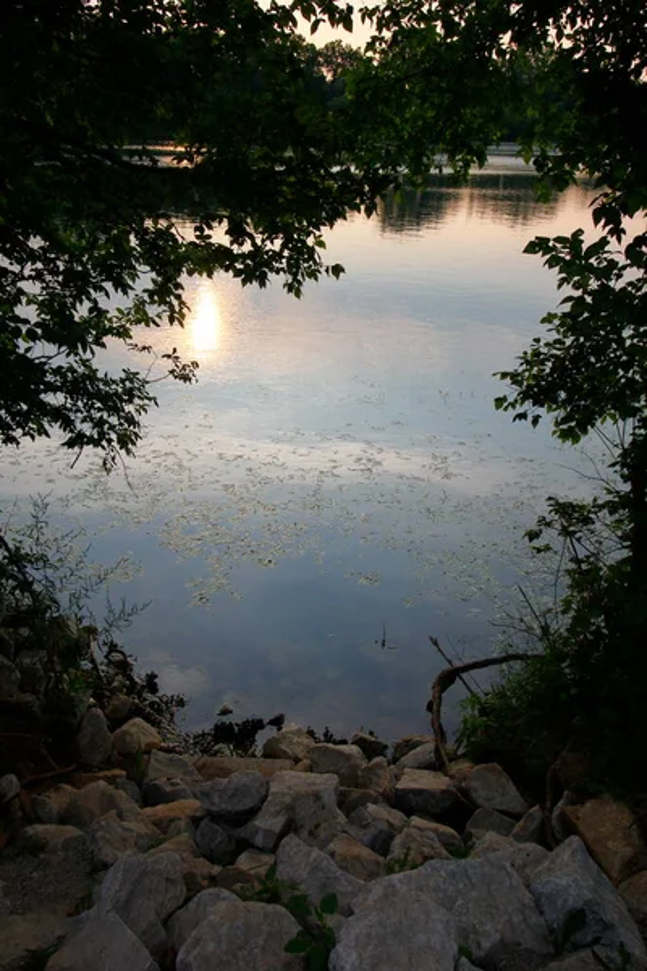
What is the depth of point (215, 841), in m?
5.402
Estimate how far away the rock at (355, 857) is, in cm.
483.2
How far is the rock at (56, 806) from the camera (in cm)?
578.3
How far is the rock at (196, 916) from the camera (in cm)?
397.7
